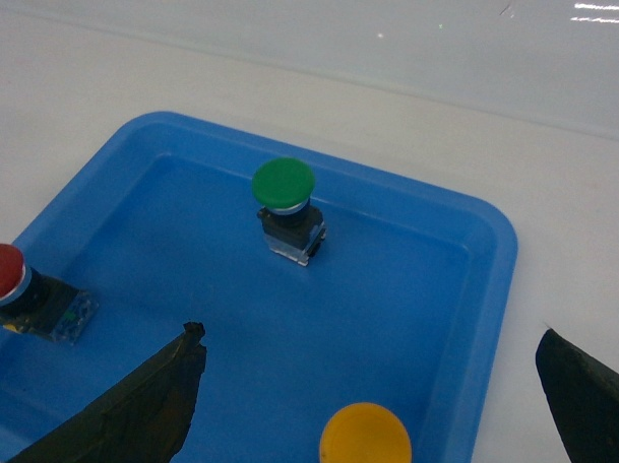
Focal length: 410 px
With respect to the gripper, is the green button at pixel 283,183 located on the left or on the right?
left
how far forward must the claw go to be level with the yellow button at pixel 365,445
~1.2 in
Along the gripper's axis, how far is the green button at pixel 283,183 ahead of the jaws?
~6.2 in
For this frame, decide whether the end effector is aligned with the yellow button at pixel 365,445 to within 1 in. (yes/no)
no
